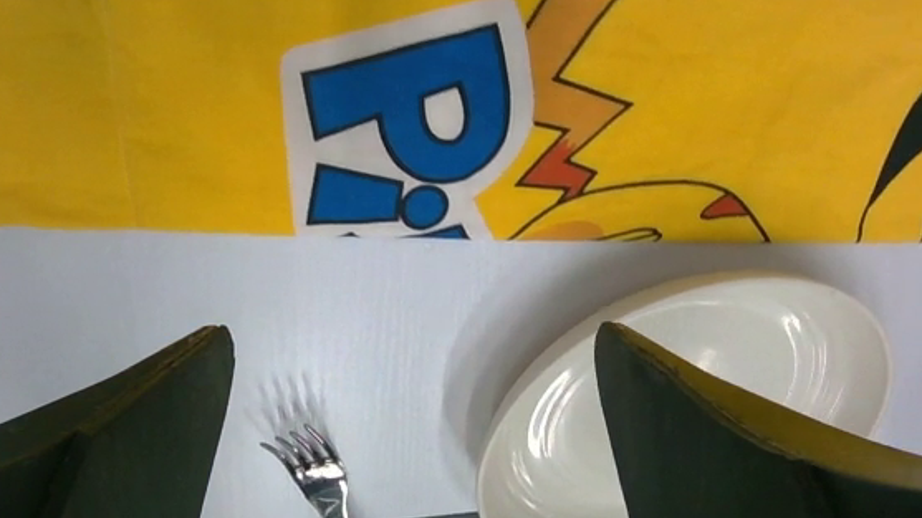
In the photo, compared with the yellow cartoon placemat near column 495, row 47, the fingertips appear lower.
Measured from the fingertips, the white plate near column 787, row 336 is 9.3 inches away.
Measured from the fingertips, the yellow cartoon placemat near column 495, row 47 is 4.2 inches away.
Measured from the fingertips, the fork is 6.8 inches away.
